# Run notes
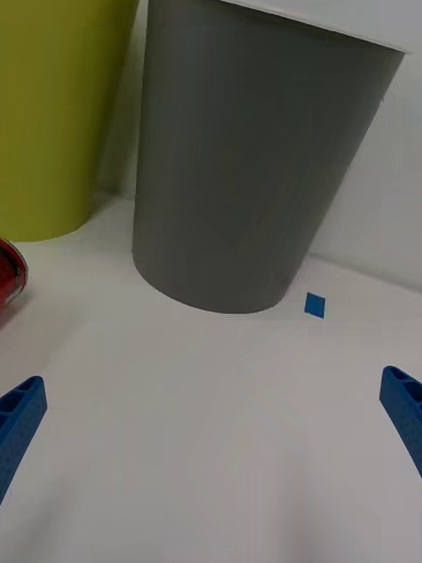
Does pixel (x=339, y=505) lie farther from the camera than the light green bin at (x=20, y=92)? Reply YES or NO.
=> NO
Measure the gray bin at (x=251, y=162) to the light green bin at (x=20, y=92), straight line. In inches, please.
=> Approx. 7.0 in
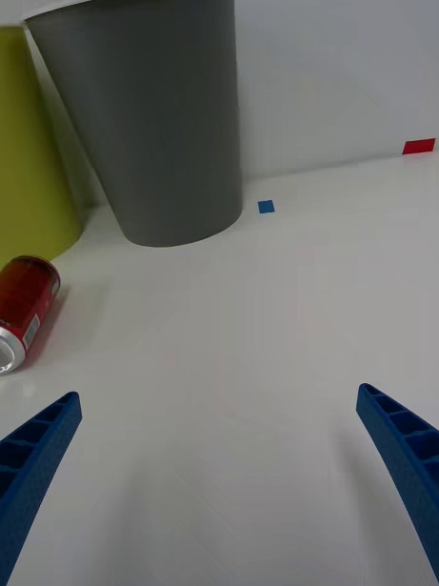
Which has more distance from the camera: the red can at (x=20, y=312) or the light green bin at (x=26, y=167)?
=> The light green bin
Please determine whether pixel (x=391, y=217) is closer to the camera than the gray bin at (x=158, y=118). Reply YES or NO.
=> NO
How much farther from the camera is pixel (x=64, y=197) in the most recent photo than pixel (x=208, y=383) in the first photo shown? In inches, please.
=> 5.4 in
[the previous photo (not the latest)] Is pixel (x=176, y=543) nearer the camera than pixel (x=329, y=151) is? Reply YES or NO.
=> YES
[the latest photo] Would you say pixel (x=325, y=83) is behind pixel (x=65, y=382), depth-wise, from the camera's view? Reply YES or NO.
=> YES
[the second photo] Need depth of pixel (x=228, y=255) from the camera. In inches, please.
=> Approx. 15.3 in
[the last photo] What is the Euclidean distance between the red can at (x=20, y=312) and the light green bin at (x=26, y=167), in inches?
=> Approx. 7.2 in
